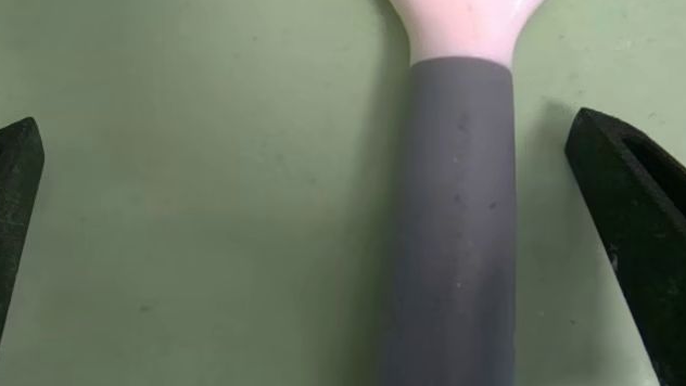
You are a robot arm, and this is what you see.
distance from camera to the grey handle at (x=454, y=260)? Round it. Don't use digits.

Eleven centimetres

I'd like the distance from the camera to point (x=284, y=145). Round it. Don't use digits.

Thirteen centimetres

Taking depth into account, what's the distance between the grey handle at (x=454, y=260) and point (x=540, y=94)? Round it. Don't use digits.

Four centimetres

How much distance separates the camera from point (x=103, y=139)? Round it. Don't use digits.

Thirteen centimetres

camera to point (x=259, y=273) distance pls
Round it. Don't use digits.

Thirteen centimetres

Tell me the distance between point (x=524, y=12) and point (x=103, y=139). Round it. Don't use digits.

Eight centimetres

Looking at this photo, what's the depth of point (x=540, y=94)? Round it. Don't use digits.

Thirteen centimetres

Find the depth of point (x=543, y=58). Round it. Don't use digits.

Thirteen centimetres

